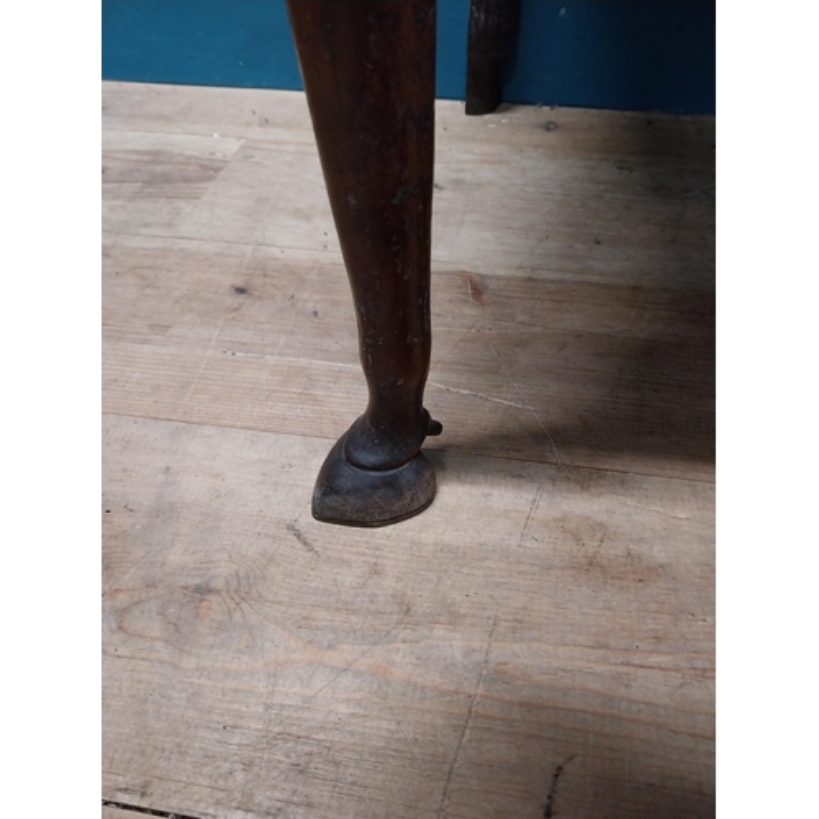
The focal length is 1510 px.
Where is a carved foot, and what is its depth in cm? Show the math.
Pixel: (372, 488)
Endpoints: (313, 497), (434, 480)
Span in the image = √((434 - 313)² + (497 - 480)²) = 122 px
Actual span ≈ 6.2 cm
Distance = focal length × actual span / span in the image = 1510 × 6.2 / 122 = 76.7 cm
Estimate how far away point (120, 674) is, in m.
0.709
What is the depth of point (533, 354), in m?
0.872
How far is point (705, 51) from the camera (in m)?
1.101
